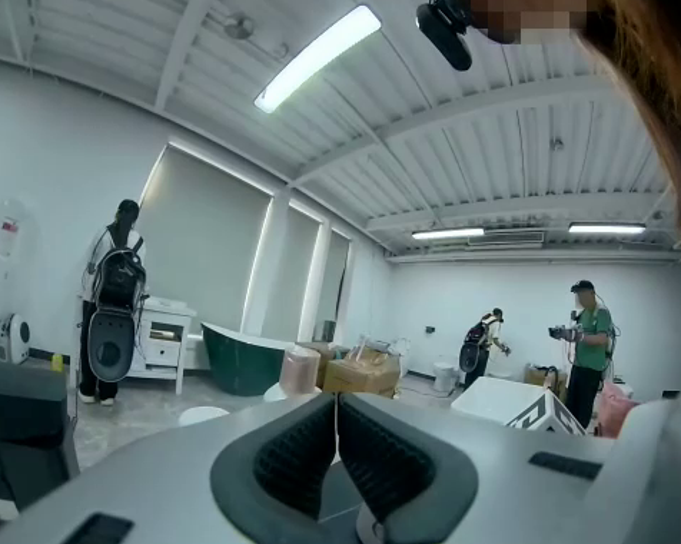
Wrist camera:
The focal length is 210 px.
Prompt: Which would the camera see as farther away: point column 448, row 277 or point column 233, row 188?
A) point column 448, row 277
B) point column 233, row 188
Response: A

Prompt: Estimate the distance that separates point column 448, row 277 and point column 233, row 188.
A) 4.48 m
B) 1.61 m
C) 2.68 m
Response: A

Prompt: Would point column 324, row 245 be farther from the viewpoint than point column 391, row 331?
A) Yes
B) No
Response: B

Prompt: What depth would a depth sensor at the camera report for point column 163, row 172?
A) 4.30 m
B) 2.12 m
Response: B

